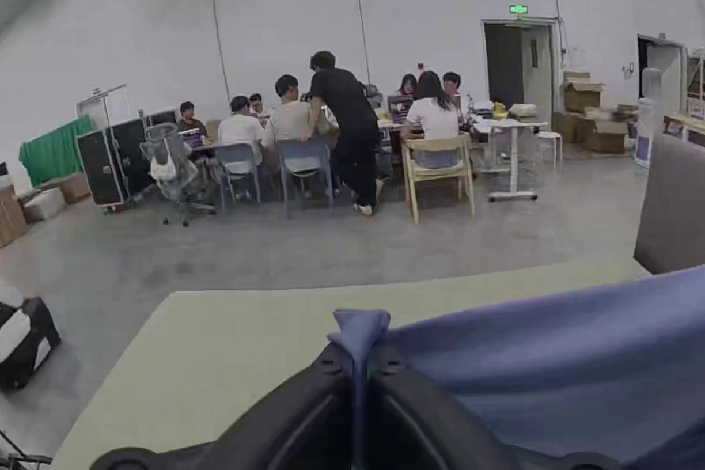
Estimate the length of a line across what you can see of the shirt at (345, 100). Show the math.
Actual span ≈ 70.2 cm
Edge pixels: (322, 70), (373, 136)
Span in pixels = √((373 - 322)² + (136 - 70)²) = 83 px
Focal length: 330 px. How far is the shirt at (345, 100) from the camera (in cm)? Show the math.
Depth = focal length × actual span / span in pixels = 330 × 70.2 / 83 = 279.1 cm
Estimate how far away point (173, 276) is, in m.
2.319
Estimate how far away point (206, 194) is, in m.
3.782
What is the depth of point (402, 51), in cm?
510.8
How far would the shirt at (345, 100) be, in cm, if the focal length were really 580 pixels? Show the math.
Depth = focal length × actual span / span in pixels = 580 × 70.2 / 83 = 490.6 cm
